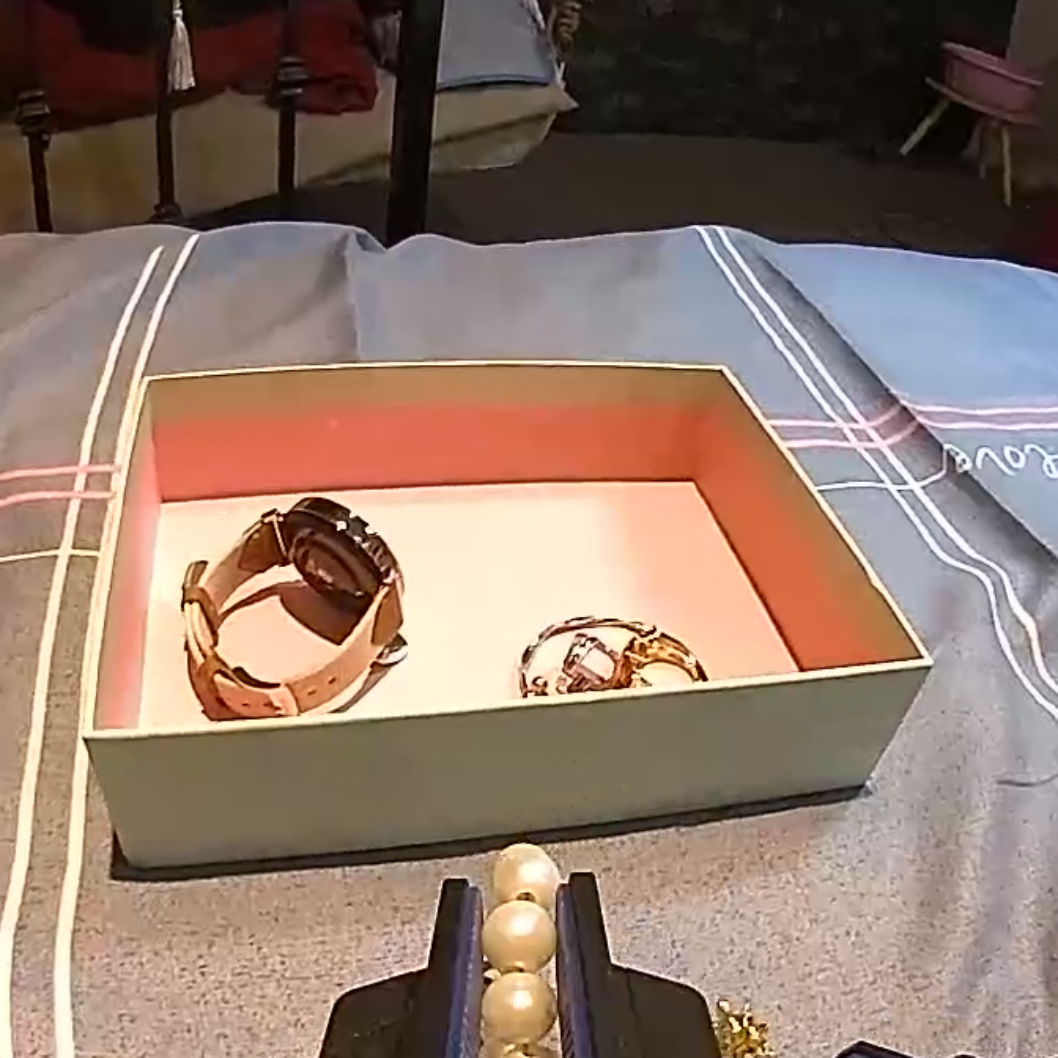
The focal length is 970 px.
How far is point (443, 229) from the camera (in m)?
1.678
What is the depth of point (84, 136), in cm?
101.6
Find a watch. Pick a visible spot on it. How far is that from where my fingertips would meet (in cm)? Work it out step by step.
Where the fingertips would meet: pixel (524, 908), depth ≈ 13.1 cm
Watch: pixel (320, 537), depth ≈ 25.7 cm
Ahead = object depth - fingertip depth = 25.7 - 13.1 = 12.6 cm
Right of the fingertips ≈ -5.5 cm
Down from the fingertips ≈ -6.7 cm
Distance = √(ahead² + right² + down²) = √(12.6² + (-5.5)² + (-6.7)²) = 15.3 cm
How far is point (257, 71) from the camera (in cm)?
113.8
